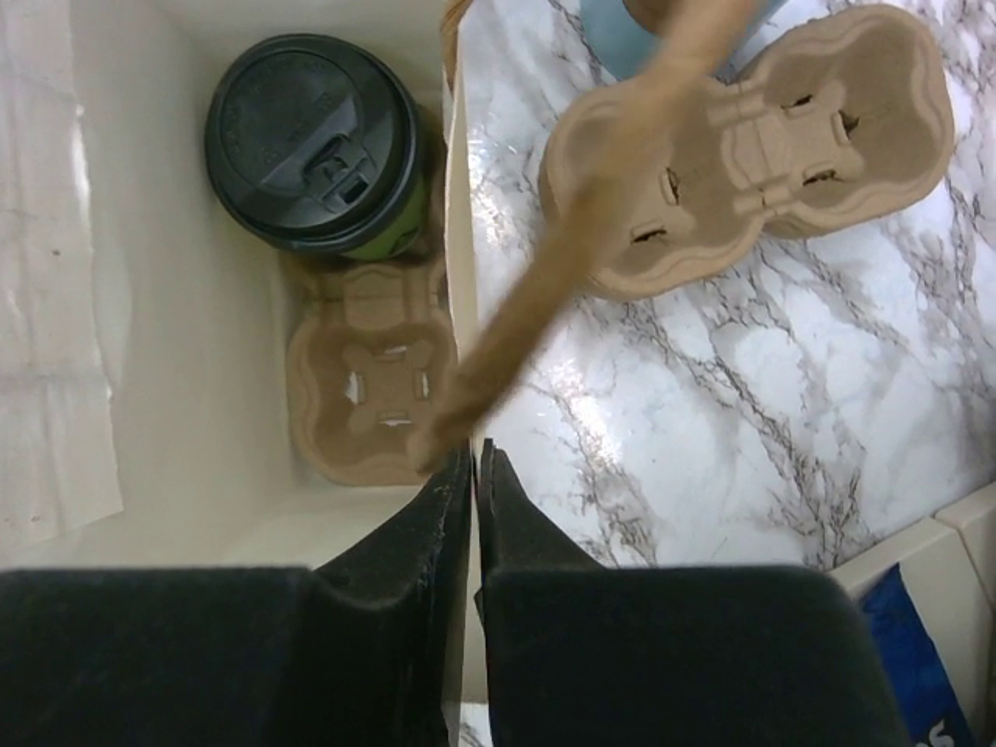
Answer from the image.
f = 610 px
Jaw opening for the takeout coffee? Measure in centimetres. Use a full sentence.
The true width of the takeout coffee is 8.7cm.
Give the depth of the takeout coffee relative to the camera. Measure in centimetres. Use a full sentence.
The camera is separated from the takeout coffee by 24.3cm.
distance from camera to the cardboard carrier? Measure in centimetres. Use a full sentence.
From the lens, the cardboard carrier is about 35.8cm away.
